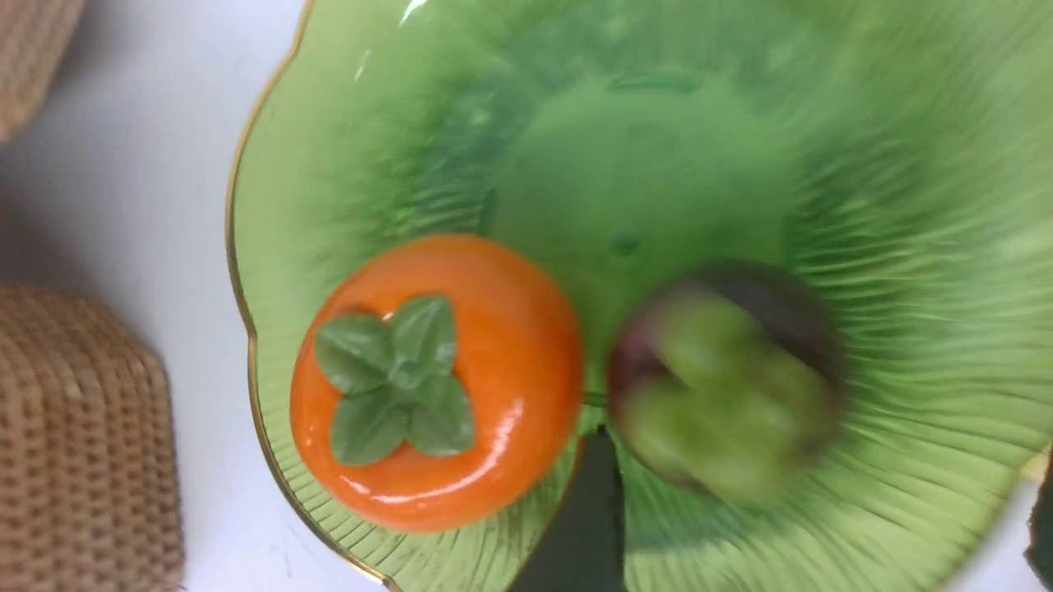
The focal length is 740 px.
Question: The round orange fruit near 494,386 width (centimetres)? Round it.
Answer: approx. 8 cm

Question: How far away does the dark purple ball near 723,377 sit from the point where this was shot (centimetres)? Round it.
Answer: approx. 17 cm

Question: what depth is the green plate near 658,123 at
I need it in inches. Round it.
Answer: approx. 9 in

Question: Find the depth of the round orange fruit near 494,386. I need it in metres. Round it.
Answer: approx. 0.19 m

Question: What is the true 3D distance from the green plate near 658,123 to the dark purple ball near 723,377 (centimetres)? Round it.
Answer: approx. 10 cm

